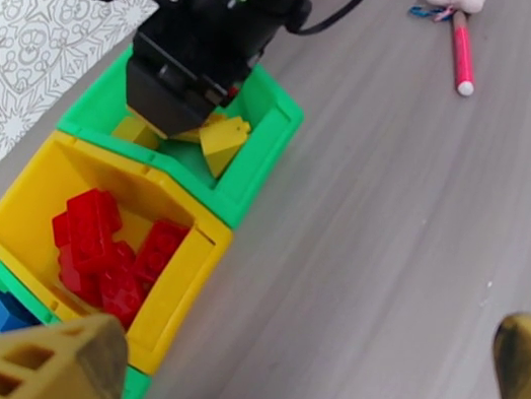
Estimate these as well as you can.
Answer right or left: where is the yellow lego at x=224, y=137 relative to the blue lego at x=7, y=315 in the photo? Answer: Right.
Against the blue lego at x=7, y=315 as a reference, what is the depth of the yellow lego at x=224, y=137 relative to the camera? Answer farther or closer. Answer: Farther.
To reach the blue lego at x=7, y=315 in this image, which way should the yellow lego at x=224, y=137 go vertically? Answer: Down.
